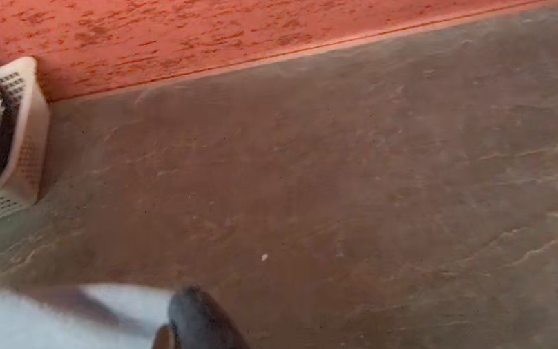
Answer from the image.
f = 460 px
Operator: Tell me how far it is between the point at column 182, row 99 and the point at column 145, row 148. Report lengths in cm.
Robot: 9.4 centimeters
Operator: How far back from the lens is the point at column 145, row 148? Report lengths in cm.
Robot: 68.3 centimeters
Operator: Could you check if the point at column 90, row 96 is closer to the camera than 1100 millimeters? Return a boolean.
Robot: true
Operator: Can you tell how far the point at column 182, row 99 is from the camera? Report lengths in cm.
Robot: 71.2 centimeters
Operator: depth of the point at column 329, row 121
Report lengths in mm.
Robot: 617 millimeters
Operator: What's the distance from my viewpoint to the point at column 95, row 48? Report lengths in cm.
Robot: 71.4 centimeters
